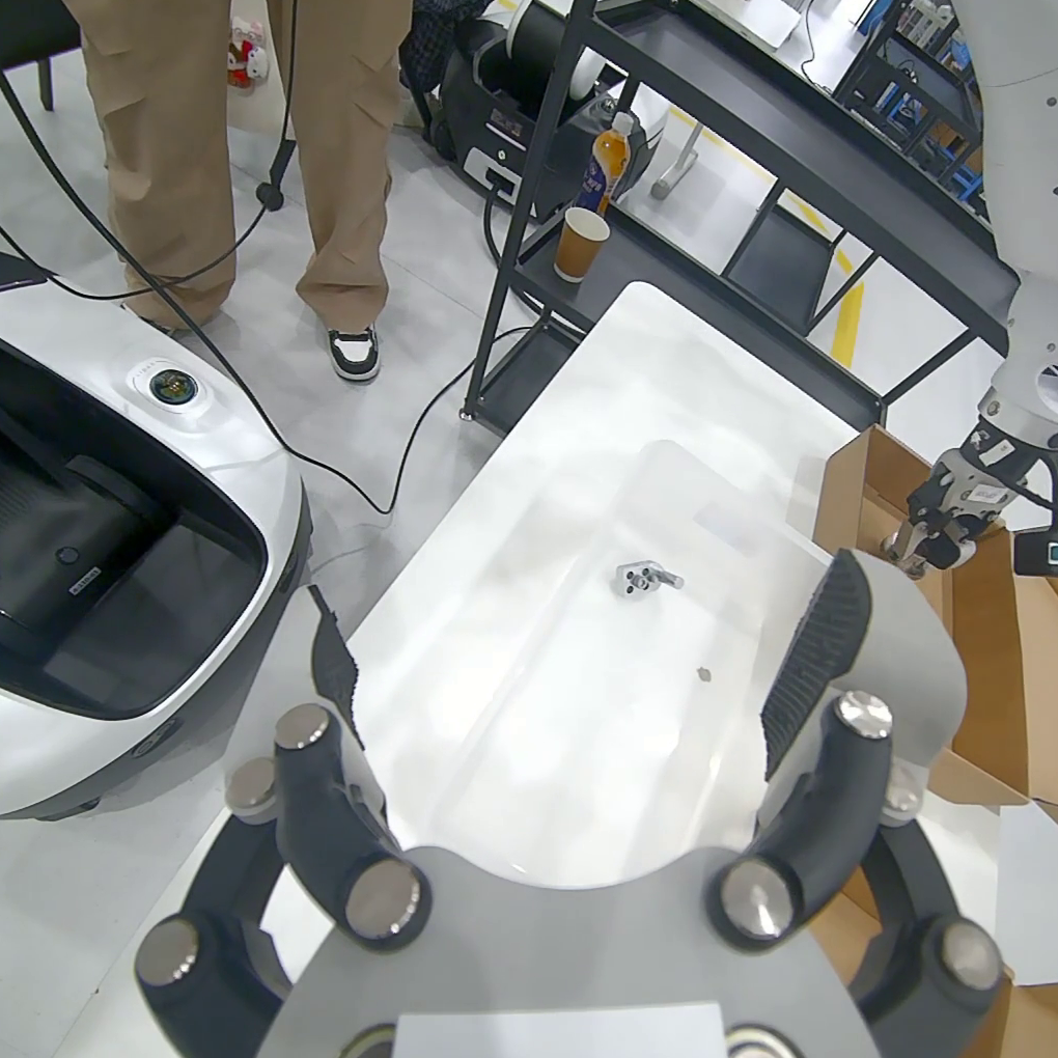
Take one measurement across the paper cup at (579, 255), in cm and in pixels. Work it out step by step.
Actual size ≈ 10.9 cm
Edges: (574, 282), (590, 209)
Size in the image = √((590 - 574)² + (282 - 209)²) = 75 px
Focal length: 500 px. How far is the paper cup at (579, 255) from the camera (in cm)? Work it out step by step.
Depth = focal length × actual size / size in the image = 500 × 10.9 / 75 = 72.7 cm
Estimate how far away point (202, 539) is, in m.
0.631
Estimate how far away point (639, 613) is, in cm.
38.9
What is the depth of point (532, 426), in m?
0.419
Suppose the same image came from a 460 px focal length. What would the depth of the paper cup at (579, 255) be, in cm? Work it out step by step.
Depth = focal length × actual size / size in the image = 460 × 10.9 / 75 = 66.9 cm
